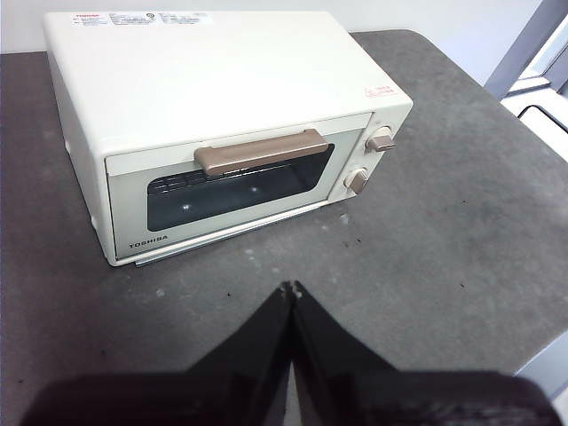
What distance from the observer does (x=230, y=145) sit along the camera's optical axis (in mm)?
377

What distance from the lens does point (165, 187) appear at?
389mm

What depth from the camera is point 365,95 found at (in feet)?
1.545

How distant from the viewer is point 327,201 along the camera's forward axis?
0.596 m

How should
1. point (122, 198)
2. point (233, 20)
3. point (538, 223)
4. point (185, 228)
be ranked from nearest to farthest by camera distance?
point (122, 198)
point (185, 228)
point (233, 20)
point (538, 223)

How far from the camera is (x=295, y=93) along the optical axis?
0.437 metres

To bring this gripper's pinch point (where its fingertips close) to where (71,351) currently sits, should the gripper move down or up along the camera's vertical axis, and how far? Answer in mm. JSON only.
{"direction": "down", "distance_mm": 111}

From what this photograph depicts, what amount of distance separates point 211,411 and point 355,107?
43.1 cm

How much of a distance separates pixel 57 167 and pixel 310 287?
380 millimetres

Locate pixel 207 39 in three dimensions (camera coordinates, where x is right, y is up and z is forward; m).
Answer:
(-0.094, 0.198, 0.458)

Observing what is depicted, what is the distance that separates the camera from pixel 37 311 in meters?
0.429

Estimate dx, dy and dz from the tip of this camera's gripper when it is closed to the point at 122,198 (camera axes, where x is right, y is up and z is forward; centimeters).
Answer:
(-15.5, 4.4, 24.7)

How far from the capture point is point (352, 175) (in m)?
0.562

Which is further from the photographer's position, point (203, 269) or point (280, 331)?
point (203, 269)

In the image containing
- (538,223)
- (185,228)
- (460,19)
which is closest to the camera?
(185,228)

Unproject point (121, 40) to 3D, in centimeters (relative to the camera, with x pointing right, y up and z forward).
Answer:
(-17.3, 17.8, 41.4)

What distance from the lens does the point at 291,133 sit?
41.5cm

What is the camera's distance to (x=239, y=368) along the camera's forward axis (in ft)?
0.260

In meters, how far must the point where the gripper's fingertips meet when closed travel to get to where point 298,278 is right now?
0.418

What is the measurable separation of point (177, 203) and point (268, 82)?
0.530 ft

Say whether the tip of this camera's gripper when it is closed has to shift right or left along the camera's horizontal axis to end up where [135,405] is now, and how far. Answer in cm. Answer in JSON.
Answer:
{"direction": "left", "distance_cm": 2.1}

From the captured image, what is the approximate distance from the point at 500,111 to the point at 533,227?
380 mm

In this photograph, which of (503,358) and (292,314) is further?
(503,358)

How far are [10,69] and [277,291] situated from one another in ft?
2.393

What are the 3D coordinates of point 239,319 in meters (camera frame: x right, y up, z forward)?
(-0.061, -0.126, 0.480)

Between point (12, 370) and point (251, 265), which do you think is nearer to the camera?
point (12, 370)

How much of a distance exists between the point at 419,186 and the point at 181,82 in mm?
479
